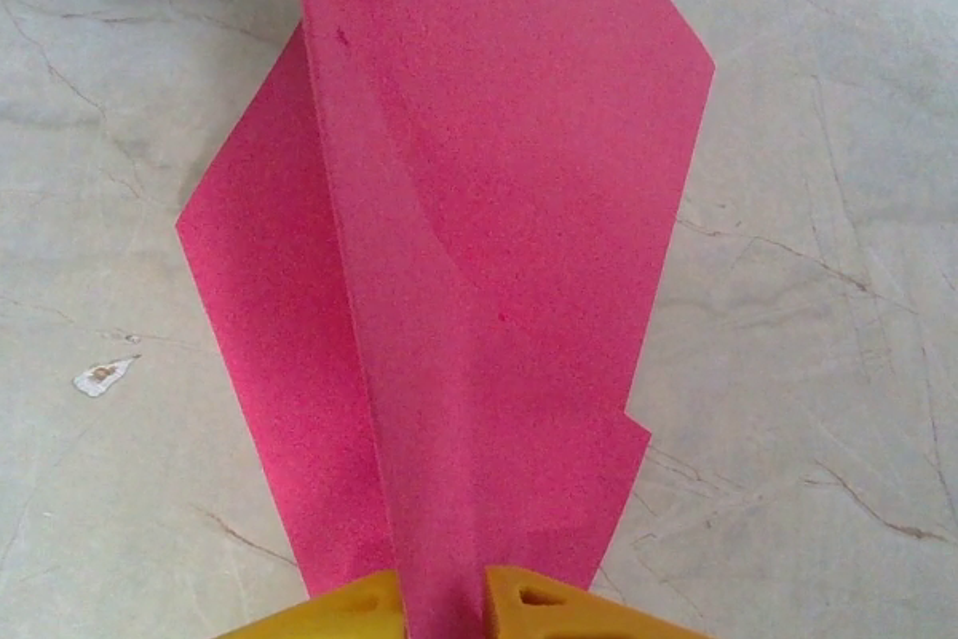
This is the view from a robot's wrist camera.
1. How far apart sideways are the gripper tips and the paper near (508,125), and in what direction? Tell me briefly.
It comes to 1.3 centimeters to the right.
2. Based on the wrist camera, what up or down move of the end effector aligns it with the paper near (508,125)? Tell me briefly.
Approximately 5.9 centimeters up.
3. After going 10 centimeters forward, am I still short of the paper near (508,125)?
No
